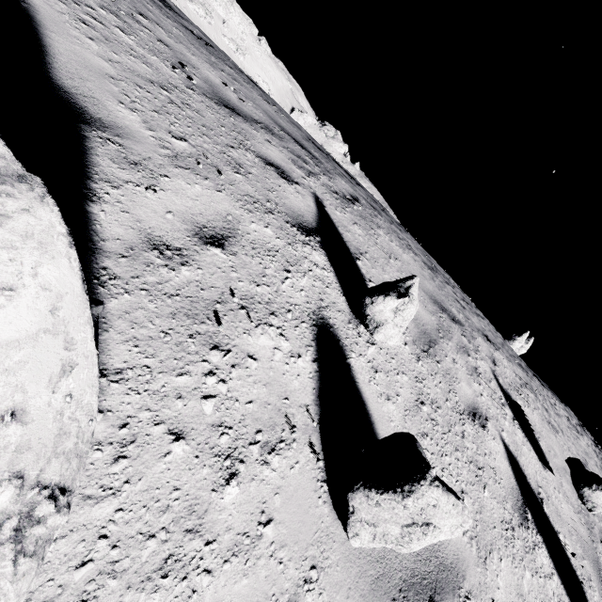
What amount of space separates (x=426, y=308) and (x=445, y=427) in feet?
6.59

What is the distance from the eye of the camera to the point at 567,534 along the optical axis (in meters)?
4.12

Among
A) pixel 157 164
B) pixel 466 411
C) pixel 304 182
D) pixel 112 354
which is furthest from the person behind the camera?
pixel 304 182

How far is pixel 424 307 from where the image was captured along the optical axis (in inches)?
185

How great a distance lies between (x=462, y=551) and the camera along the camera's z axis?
241cm

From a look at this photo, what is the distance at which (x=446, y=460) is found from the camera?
2.90 meters

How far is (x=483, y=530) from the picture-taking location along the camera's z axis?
2.76 m

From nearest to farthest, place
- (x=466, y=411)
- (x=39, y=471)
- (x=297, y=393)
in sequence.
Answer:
1. (x=39, y=471)
2. (x=297, y=393)
3. (x=466, y=411)

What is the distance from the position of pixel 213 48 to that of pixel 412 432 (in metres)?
7.32

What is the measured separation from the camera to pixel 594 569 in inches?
165

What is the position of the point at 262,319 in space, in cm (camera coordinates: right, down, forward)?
(-27, 13, 216)

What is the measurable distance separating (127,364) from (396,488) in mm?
1578

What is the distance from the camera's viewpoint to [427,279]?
19.4 ft

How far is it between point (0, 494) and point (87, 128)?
2.09m

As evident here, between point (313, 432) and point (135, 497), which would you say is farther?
point (313, 432)

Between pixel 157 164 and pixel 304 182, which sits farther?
pixel 304 182

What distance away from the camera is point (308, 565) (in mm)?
1576

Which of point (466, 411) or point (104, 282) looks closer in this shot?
point (104, 282)

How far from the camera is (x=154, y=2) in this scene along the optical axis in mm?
4902

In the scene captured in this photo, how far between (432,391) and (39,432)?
343 cm

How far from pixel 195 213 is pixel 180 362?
1131 mm

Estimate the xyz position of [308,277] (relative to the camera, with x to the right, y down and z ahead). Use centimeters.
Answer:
(7, -22, 282)

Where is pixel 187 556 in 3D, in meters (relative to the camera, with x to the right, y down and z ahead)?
(-0.48, 1.08, 1.27)
